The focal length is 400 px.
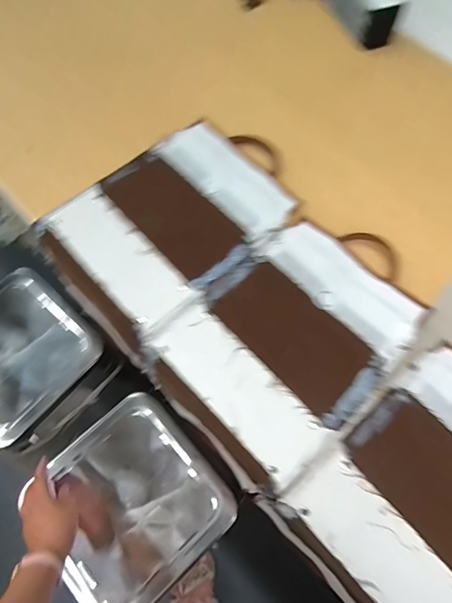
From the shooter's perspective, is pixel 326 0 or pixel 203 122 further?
pixel 326 0

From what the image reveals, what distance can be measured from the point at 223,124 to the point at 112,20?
0.658 m

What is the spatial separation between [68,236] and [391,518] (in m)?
0.557

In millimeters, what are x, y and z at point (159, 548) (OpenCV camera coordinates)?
(-108, 405, 656)

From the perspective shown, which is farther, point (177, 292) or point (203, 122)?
point (203, 122)

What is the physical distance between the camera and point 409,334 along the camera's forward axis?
0.546 m

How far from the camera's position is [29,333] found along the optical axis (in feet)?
2.710

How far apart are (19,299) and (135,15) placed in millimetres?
871

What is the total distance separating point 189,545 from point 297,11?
1028 mm

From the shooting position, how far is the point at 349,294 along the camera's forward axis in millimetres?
570

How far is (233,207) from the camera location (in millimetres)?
623

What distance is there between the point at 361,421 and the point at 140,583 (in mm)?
443

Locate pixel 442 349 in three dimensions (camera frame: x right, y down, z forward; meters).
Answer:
(0.300, 0.067, 0.555)

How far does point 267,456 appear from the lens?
1.601ft

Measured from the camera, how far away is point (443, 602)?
441 millimetres

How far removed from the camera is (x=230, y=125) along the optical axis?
2.198ft

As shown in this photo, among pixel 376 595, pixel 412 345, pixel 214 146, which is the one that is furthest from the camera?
pixel 214 146

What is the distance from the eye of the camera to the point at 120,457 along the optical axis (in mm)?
719

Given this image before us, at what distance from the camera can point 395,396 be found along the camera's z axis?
52.5cm

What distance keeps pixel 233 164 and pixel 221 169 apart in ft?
0.067

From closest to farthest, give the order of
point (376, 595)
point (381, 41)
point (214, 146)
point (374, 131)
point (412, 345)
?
point (376, 595) → point (412, 345) → point (214, 146) → point (374, 131) → point (381, 41)

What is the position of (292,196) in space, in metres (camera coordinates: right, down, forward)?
(0.109, -0.171, 0.654)

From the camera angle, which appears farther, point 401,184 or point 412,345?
point 401,184
